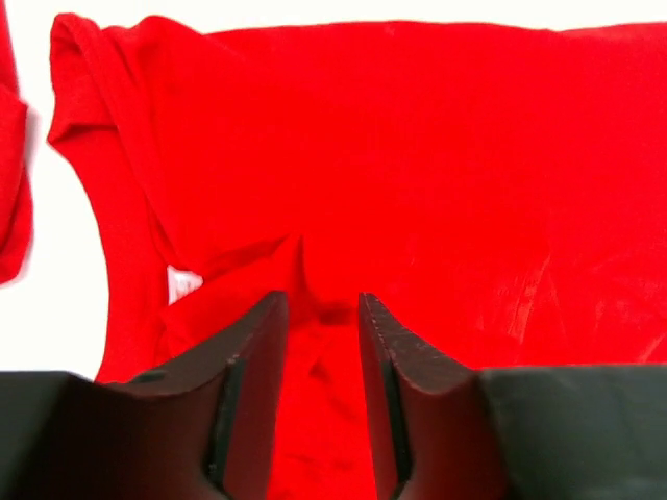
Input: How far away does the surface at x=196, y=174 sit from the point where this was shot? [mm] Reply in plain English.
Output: Looking through the camera, the surface at x=196, y=174 is about 172 mm away.
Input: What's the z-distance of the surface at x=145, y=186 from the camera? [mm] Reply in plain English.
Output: The surface at x=145, y=186 sits 167 mm from the camera.
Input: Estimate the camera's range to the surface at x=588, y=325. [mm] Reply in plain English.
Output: In camera coordinates, the surface at x=588, y=325 has a depth of 172 mm.
